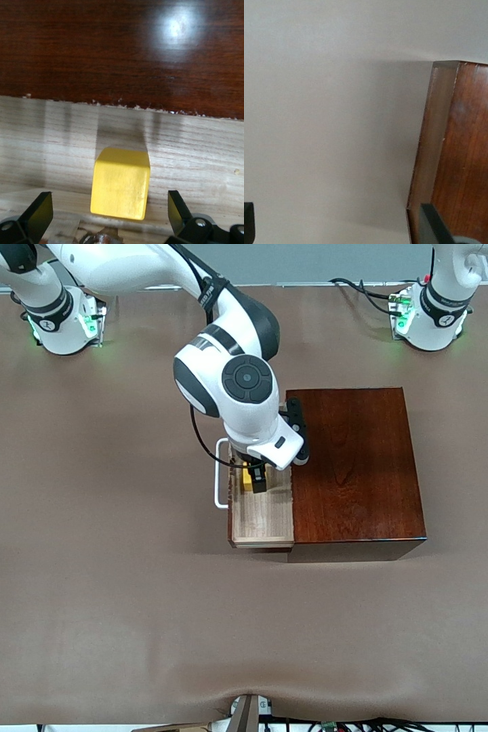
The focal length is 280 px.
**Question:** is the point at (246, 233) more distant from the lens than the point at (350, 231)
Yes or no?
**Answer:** No.

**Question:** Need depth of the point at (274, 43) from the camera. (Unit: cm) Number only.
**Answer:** 61

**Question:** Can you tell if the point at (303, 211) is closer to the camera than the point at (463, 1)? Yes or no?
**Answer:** No.

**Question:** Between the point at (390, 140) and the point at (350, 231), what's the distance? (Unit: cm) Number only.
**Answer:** 25

